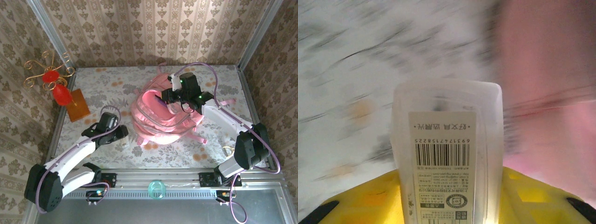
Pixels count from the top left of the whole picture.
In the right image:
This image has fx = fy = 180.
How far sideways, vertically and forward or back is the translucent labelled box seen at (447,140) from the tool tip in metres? left 0.002, up 0.033, back 0.013
